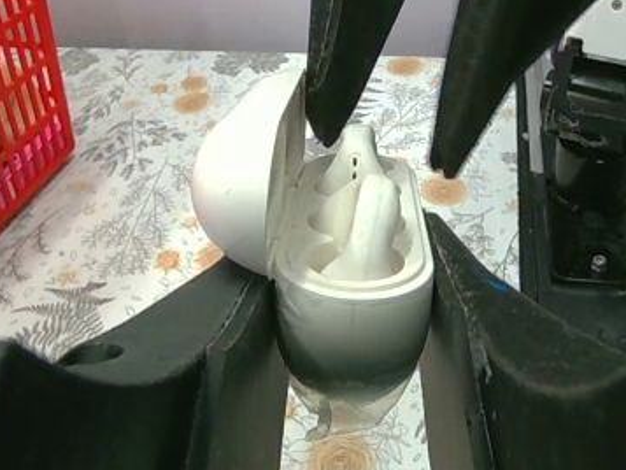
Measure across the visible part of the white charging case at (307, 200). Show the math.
True size ~ 5.0 cm
Opposite edges: (243, 96), (413, 371)
Size in the image = sqrt((413 - 243)**2 + (371 - 96)**2) = 323 px
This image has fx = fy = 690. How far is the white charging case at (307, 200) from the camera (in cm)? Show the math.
Depth = focal length * true size / size in the image = 690 * 5.0 / 323 = 10.7 cm
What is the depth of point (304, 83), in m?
0.130
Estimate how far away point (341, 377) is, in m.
0.098
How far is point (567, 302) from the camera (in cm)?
50.1
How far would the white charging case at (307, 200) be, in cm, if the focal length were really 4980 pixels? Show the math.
Depth = focal length * true size / size in the image = 4980 * 5.0 / 323 = 77.1 cm
